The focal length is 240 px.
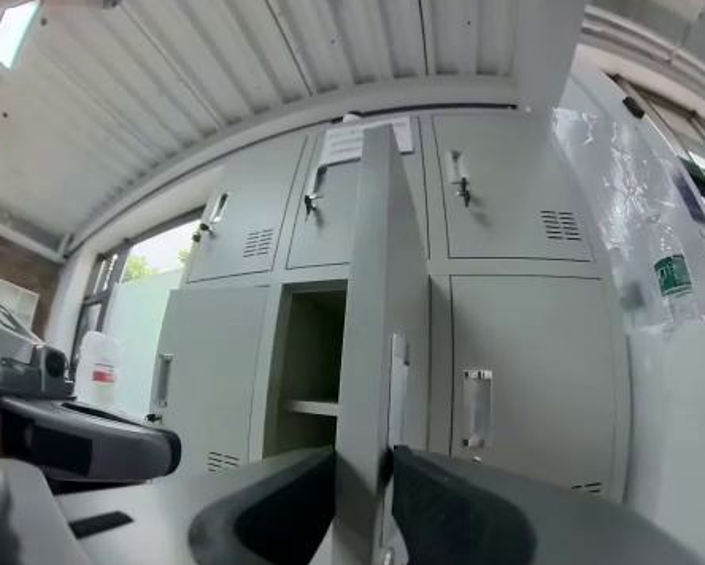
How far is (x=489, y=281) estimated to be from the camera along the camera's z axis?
32.9 centimetres

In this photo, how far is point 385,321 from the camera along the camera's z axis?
10.8 cm

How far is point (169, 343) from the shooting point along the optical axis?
428 mm

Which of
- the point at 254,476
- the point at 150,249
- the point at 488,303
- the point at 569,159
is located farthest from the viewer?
the point at 150,249

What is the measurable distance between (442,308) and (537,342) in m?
0.146

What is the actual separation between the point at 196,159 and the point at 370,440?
7.221ft

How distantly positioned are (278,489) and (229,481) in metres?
0.016

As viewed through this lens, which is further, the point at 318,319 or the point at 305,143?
the point at 305,143

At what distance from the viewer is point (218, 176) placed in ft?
5.454

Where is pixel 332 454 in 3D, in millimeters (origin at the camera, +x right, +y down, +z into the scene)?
(-10, 75, 89)

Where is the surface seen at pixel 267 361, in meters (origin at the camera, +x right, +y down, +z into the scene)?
(-0.145, 0.129, 0.379)

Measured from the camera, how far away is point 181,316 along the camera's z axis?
1.479ft

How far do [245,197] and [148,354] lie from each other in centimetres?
180.6

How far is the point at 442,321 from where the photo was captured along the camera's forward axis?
1.068 ft

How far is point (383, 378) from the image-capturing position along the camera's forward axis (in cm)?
10.0

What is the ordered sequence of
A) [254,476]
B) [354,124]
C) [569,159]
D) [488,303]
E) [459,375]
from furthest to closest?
[354,124]
[569,159]
[488,303]
[459,375]
[254,476]

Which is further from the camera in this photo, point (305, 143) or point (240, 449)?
point (305, 143)

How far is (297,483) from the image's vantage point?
0.064 meters

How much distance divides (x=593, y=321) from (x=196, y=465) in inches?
28.09

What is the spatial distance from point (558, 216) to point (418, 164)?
281 mm

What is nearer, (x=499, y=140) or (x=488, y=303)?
(x=488, y=303)

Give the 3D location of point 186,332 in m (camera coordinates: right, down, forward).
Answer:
(-0.340, 0.090, 0.433)

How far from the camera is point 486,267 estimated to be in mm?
340
